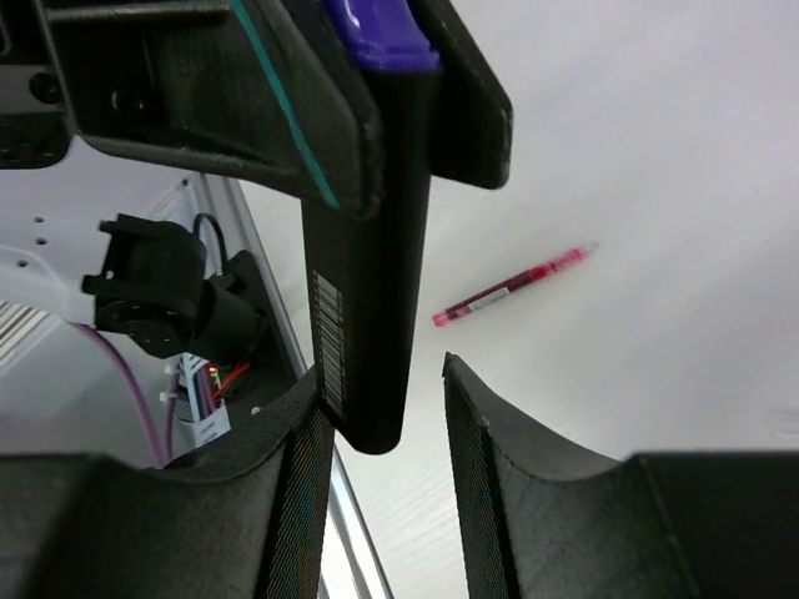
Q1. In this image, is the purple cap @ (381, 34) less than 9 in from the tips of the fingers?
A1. yep

